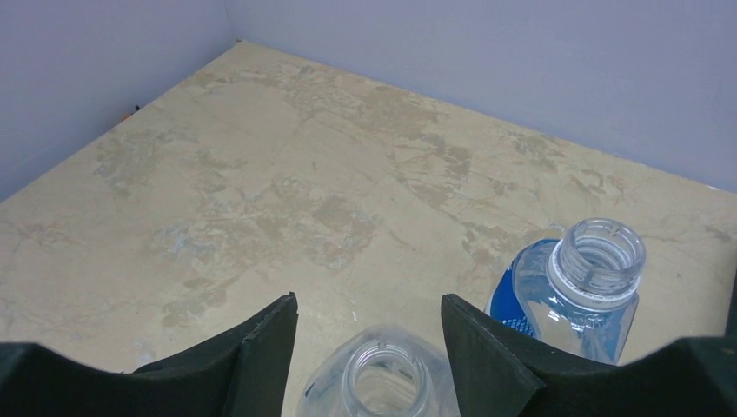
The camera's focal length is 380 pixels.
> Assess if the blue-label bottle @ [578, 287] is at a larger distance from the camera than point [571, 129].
No
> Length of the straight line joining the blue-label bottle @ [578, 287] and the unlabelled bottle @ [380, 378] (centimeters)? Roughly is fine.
I'd say 21 centimeters.
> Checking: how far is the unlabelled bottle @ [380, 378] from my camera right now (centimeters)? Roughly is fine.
Estimated at 30 centimeters.
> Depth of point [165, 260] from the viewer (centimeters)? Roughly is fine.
It's roughly 37 centimeters from the lens.
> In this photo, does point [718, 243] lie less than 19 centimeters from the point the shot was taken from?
No
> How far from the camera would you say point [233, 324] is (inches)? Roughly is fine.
Roughly 13 inches from the viewpoint.
